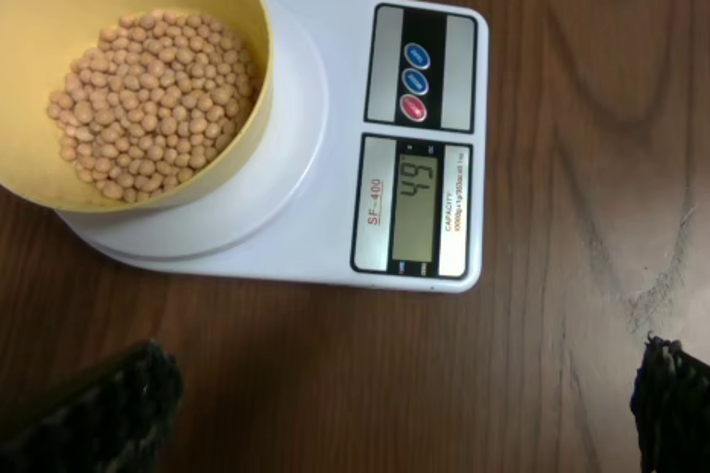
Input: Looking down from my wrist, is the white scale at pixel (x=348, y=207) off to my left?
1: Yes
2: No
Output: 1
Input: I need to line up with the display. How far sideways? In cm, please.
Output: right: 0.3 centimetres
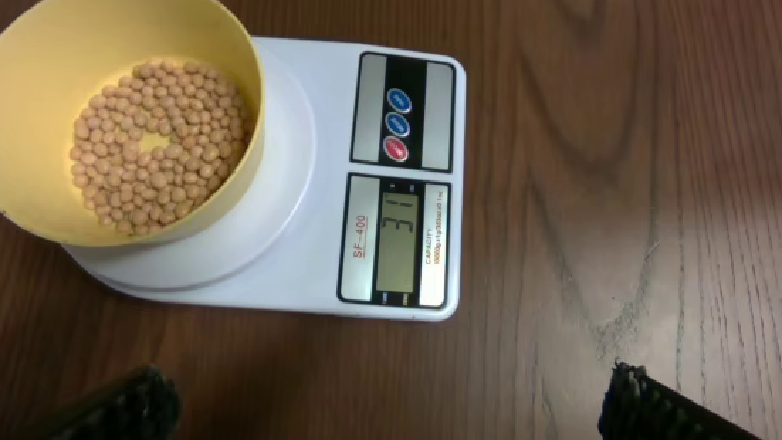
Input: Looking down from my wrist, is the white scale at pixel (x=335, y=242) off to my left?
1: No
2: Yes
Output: 2
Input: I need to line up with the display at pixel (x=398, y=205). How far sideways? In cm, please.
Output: right: 0.3 centimetres
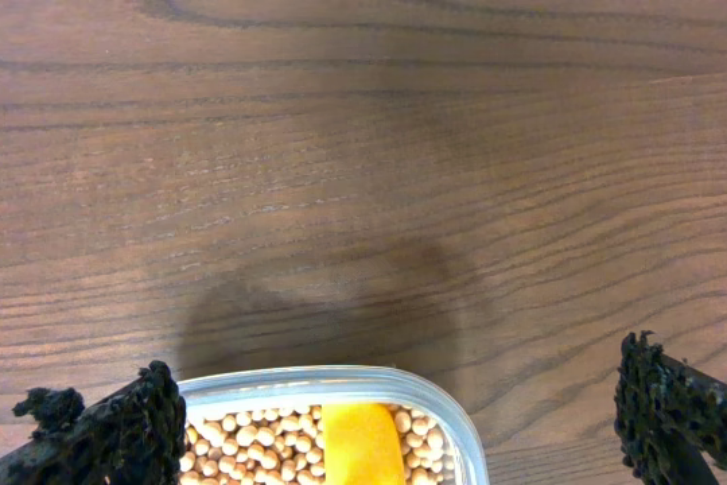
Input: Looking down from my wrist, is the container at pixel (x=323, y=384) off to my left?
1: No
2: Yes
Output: 2
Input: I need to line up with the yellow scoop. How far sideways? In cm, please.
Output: left: 1.0 centimetres
